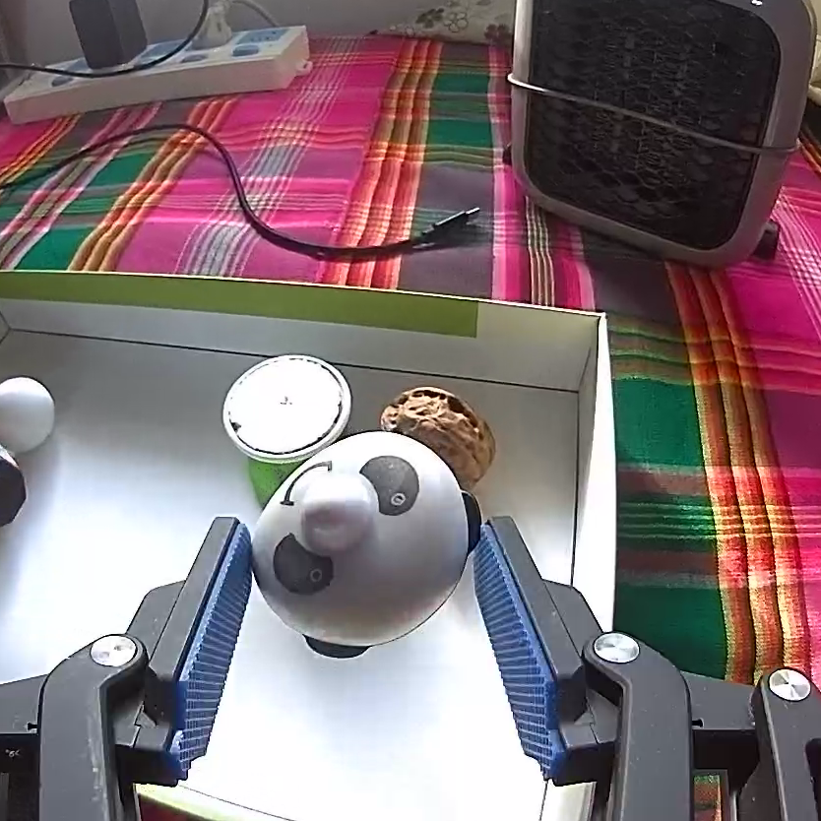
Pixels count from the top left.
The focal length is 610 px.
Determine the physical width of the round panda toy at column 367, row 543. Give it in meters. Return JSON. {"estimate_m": 0.044}
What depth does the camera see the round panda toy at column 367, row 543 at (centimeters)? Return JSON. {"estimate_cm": 10.6}
